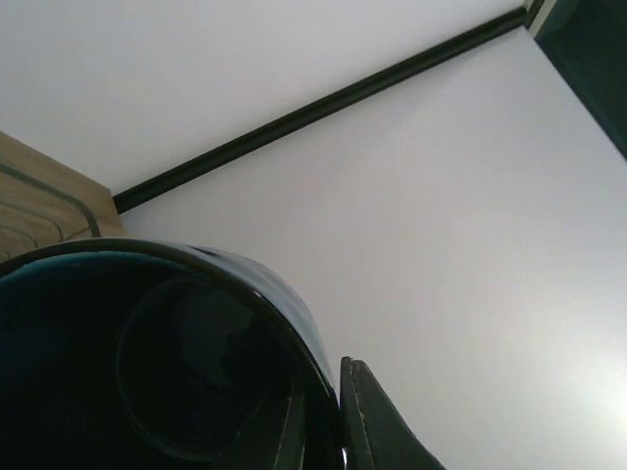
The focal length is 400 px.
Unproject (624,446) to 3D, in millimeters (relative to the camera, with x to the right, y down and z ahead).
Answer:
(504, 344, 635)

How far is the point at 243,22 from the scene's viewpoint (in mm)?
569

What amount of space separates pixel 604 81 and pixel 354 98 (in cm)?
253.8

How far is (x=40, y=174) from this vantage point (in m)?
0.612

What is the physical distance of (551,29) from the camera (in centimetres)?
257.1

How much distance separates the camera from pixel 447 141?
0.806m

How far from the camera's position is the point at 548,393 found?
26.41 inches

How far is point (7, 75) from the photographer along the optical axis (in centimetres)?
49.6

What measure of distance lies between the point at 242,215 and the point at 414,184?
0.352 metres

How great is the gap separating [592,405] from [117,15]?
906 mm

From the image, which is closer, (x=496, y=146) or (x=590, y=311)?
(x=590, y=311)

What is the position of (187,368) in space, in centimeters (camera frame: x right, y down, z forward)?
(-4.8, 5.1, 15.5)

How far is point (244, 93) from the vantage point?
2.343ft

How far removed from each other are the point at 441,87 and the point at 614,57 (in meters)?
2.510

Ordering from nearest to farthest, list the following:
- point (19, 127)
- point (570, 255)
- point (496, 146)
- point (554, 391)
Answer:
point (19, 127) → point (554, 391) → point (570, 255) → point (496, 146)

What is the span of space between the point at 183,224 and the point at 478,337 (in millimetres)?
616

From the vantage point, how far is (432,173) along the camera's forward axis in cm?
79.5

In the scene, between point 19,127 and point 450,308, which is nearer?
point 19,127

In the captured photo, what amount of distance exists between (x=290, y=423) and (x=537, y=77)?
0.943 meters

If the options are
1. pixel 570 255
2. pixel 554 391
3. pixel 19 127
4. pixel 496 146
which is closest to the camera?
pixel 19 127

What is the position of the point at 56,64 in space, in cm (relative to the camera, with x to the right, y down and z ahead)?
(-32.2, -21.4, 50.8)

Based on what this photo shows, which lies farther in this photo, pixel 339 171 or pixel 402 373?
pixel 339 171

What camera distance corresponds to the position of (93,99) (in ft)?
1.912
